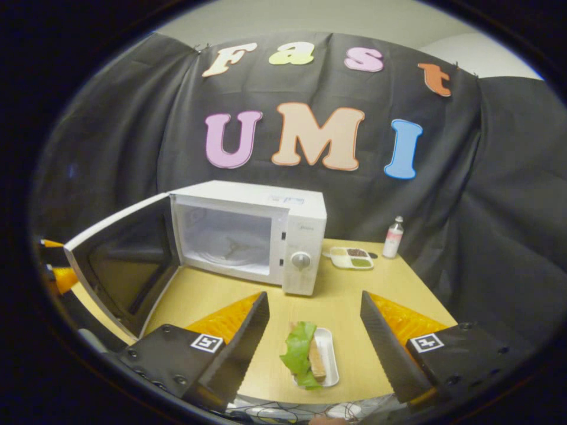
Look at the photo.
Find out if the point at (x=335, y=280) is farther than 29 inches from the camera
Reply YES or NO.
NO
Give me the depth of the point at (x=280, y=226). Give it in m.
0.438 metres
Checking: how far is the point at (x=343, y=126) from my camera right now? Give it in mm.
685 millimetres
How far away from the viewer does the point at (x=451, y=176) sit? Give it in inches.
24.9 inches
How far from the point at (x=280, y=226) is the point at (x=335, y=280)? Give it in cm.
29.1 centimetres
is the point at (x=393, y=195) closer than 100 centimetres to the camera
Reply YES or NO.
YES
